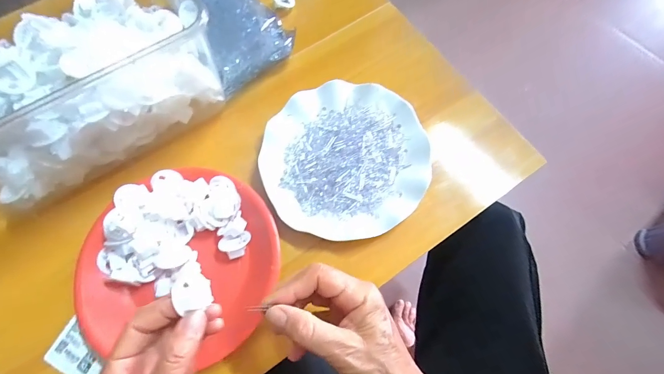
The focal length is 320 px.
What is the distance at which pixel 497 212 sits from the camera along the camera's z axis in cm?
45.0

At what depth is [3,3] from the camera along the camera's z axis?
521 millimetres

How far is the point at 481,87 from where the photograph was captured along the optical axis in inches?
58.39

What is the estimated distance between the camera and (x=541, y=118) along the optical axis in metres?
1.18

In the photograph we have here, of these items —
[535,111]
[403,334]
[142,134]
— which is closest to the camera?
[142,134]

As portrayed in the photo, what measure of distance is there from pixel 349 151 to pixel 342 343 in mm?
196

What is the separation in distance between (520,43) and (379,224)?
127.5 cm

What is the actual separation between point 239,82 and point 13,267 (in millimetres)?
325

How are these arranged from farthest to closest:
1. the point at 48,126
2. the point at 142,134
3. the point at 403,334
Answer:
the point at 403,334
the point at 142,134
the point at 48,126

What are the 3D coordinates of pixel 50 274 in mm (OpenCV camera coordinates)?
(-324, 100, 367)

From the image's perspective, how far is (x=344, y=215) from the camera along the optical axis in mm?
335

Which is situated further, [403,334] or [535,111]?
[535,111]

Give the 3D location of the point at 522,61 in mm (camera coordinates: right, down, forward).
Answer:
(729, -478, 1219)

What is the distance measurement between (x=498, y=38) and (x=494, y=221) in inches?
47.46

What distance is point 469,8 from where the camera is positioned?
1.46 meters

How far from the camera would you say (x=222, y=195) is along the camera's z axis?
33.6 centimetres

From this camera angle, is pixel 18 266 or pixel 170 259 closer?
pixel 170 259

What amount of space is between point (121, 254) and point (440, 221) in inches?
12.97

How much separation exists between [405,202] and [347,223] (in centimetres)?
6.6

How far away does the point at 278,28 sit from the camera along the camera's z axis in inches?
16.34

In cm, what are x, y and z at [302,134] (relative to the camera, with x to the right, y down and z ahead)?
(-3.4, -6.1, 36.8)

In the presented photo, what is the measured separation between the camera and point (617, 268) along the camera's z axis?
2.789 ft

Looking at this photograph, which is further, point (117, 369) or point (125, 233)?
point (125, 233)
